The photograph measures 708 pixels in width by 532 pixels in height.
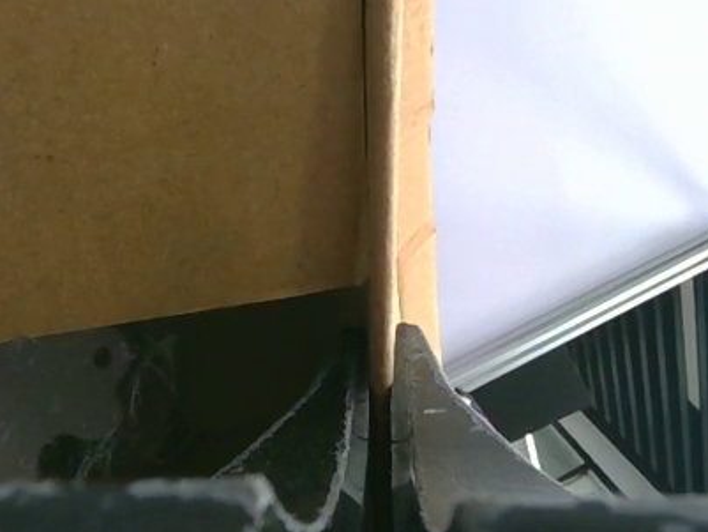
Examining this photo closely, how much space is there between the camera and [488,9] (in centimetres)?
73.0

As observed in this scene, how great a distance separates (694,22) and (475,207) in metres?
0.31

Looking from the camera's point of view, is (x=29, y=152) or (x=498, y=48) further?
(x=498, y=48)

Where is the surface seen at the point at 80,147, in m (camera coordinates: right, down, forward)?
(-0.037, -0.016, 0.106)

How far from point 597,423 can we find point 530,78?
11.939 ft

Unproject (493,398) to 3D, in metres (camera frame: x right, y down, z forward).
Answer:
(0.194, 0.182, 1.052)

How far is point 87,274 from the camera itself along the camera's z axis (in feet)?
0.37

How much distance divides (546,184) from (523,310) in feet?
0.55

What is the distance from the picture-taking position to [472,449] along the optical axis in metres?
0.09

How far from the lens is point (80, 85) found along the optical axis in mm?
102

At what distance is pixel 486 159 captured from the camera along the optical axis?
2.666 feet

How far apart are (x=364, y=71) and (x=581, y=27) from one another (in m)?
0.74

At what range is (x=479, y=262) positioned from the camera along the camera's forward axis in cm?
87.7

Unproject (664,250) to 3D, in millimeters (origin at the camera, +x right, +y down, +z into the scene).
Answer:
(399, -20, 959)

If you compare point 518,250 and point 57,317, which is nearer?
point 57,317

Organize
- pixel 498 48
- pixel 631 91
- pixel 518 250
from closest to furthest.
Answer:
1. pixel 498 48
2. pixel 631 91
3. pixel 518 250

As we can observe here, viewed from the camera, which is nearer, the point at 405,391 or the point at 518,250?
the point at 405,391

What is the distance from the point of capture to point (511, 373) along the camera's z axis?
103.9 cm

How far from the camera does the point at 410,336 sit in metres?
0.13

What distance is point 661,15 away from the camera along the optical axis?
0.79 metres

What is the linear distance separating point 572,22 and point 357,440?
2.490ft

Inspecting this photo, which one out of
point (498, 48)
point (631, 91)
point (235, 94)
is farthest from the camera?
point (631, 91)

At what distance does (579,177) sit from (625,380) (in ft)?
10.31
